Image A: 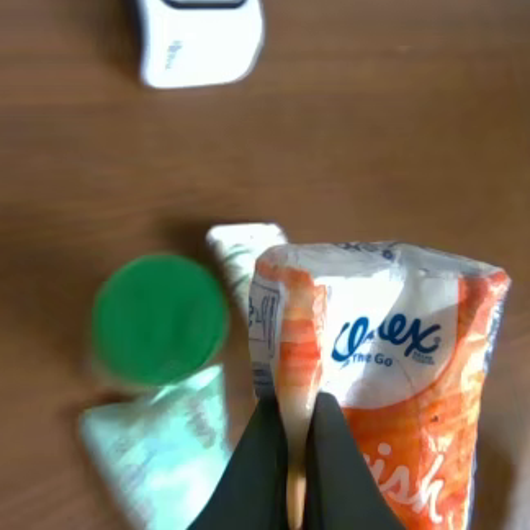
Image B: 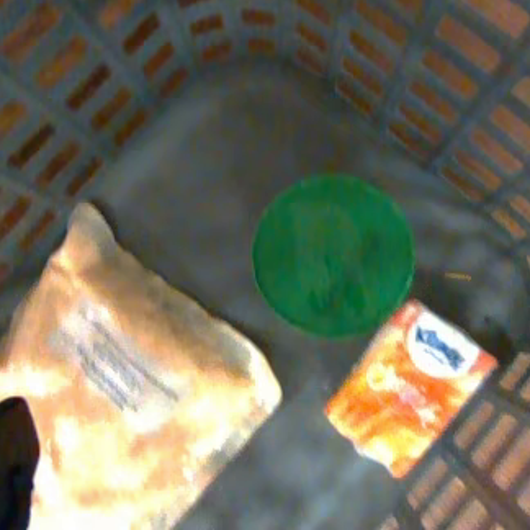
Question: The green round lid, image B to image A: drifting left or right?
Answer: left

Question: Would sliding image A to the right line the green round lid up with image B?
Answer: yes

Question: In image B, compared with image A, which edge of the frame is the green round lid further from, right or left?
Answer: left

